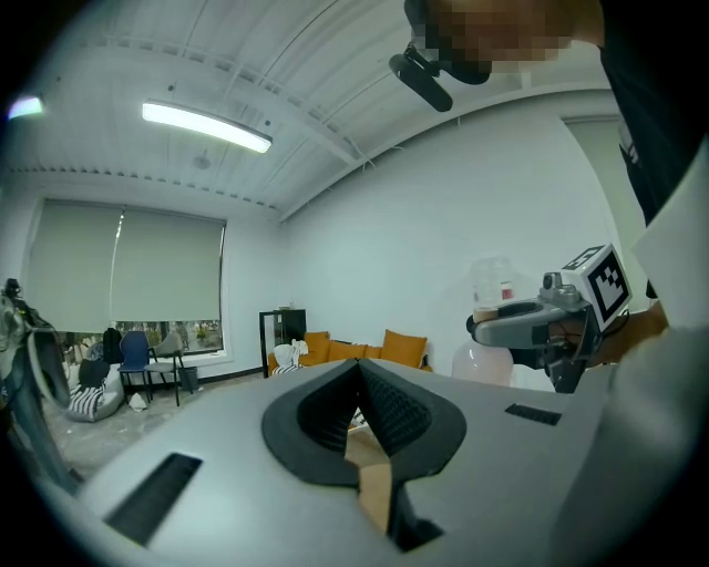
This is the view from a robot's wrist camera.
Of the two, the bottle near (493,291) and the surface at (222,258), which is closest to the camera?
bottle near (493,291)

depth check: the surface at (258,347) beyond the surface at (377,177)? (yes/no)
yes

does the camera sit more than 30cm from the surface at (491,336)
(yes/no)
no

